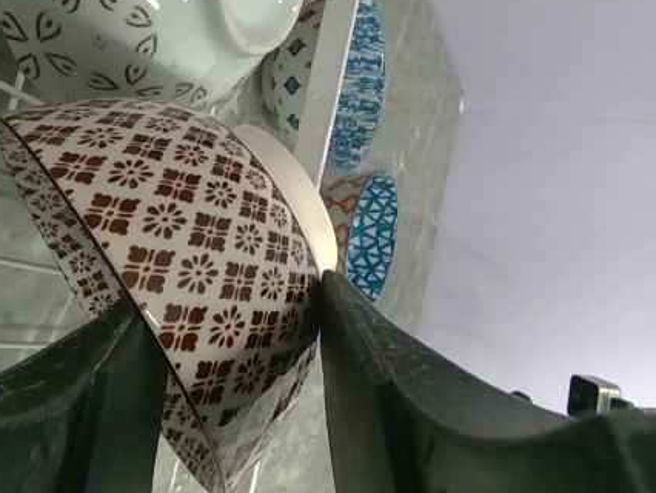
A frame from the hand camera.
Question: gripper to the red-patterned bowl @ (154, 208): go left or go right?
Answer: Left

